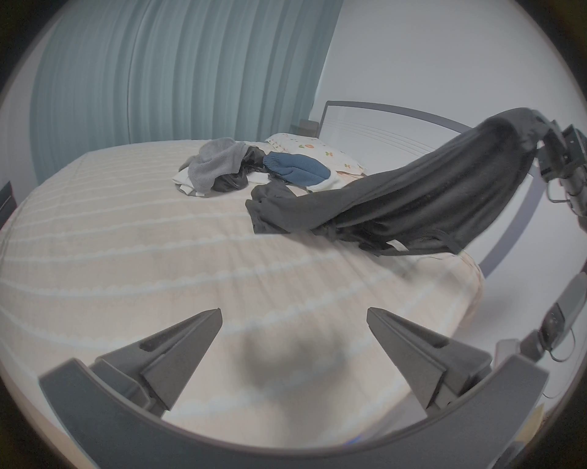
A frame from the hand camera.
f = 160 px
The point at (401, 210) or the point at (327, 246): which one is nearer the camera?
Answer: the point at (401, 210)
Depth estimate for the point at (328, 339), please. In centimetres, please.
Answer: approximately 17.2 centimetres
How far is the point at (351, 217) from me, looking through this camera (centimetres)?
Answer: approximately 24.6 centimetres
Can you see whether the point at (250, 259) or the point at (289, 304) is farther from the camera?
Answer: the point at (250, 259)
